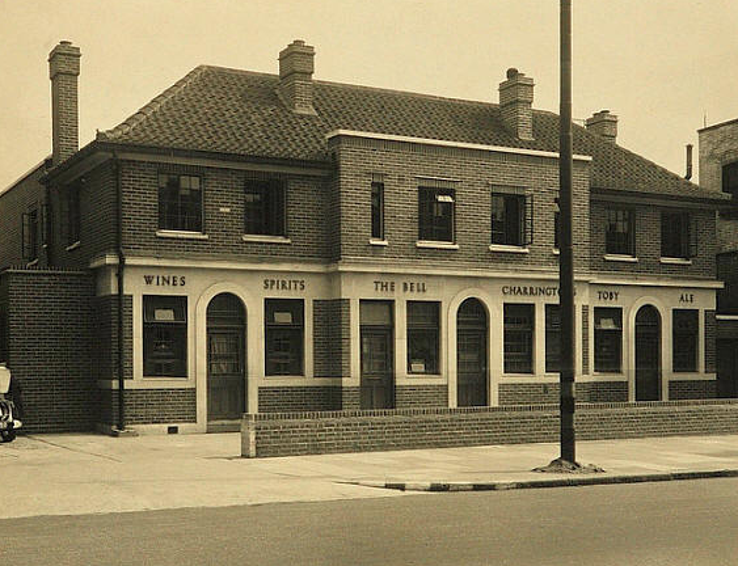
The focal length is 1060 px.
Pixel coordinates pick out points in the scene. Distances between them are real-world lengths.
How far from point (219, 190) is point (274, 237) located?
5.91ft

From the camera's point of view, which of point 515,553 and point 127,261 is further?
point 127,261

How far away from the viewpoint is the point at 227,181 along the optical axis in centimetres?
2510

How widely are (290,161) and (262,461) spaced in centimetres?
953

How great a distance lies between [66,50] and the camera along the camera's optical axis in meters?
27.5

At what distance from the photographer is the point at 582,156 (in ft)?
94.0

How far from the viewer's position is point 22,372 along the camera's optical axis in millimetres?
23519

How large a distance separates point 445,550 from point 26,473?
878 cm

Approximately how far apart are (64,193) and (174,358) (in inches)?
252

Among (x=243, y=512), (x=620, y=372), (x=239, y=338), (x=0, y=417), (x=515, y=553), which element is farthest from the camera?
(x=620, y=372)

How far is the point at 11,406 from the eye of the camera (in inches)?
825

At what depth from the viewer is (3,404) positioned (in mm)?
20838

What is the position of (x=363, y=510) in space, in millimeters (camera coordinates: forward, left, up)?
(12640, 63, -2702)

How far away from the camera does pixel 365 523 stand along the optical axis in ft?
37.7

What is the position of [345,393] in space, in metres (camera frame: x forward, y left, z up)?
(25.65, 0.57, -2.67)

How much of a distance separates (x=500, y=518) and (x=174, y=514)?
12.4 feet

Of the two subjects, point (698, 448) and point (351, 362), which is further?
point (351, 362)

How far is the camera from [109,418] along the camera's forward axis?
77.8 ft

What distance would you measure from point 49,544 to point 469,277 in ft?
60.4

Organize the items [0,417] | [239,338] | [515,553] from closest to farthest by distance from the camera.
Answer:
[515,553] → [0,417] → [239,338]

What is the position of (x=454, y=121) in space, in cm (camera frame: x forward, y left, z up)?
(3019, -242, 460)

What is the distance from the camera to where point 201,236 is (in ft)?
80.9

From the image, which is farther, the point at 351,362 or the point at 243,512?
the point at 351,362
